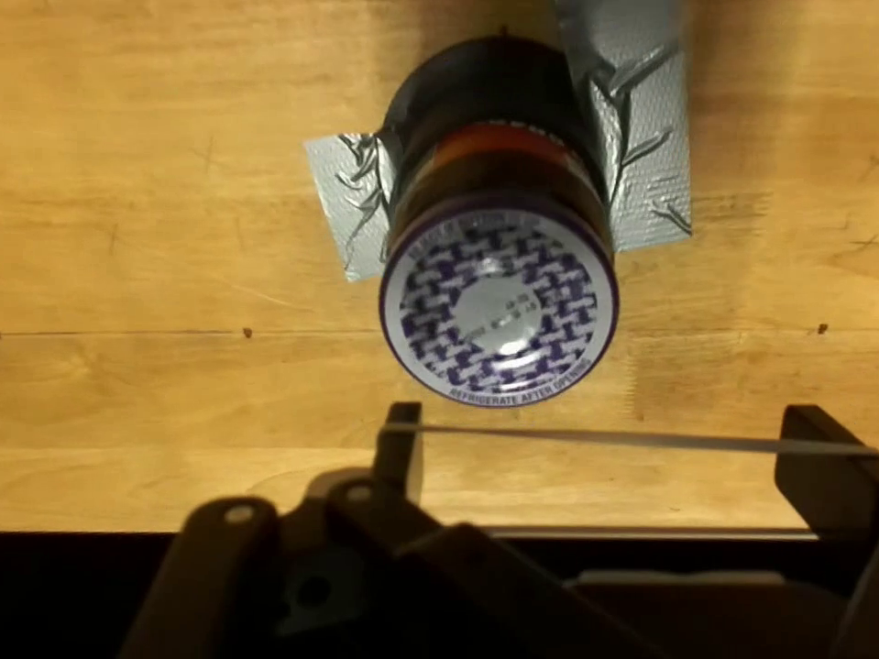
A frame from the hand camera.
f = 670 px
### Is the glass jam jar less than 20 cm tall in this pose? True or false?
true

